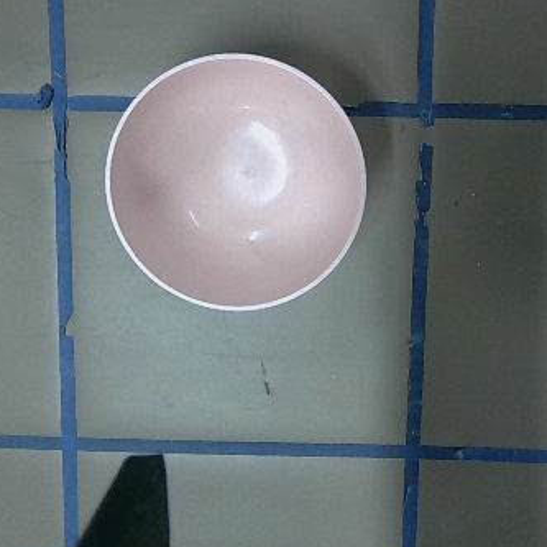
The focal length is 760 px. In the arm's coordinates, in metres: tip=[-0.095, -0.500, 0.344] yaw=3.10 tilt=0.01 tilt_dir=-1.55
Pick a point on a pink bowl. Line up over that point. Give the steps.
Pink bowl: pixel (237, 171)
Where the gripper would land: (357, 232)
Gap right in the image ~ -0.078 m
Gap up in the image ~ 0.043 m
Image right, in the arm's axes = (cos(yaw), sin(yaw)) = (cos(3.10), sin(3.10)) = (-0.999, 0.042)
Image up, in the arm's axes = (-sin(yaw), cos(yaw)) = (-0.042, -0.999)
Move = gap right * image right + gap up * image up = -0.078 * (-0.999, 0.042) + 0.043 * (-0.042, -0.999) = (0.076, -0.046) m
Target = tip + move = (-0.095, -0.500) + (0.076, -0.046) = (-0.019, -0.546) m
Distance to move = sqrt(0.076**2 + (-0.046)**2) = 0.089 m
Lined up before the move (within 0.02 m)? 0.089 >= 0.02, so no
